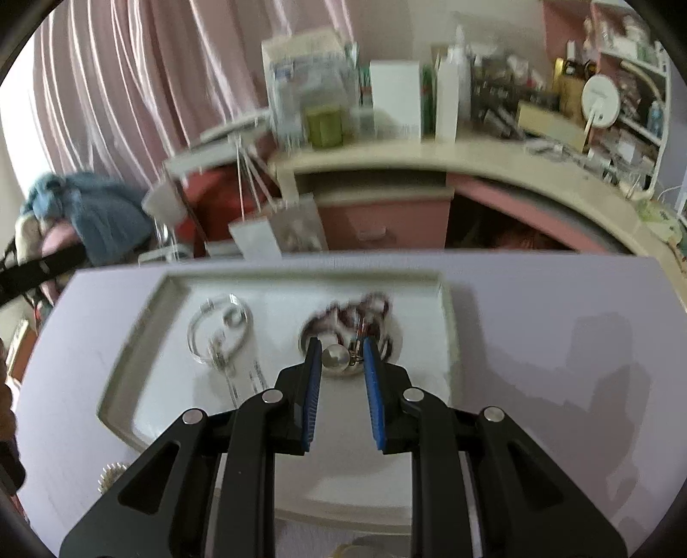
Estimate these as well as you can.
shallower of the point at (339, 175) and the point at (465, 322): point at (465, 322)
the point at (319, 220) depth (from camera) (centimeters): 57
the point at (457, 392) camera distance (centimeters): 15
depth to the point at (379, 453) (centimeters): 14
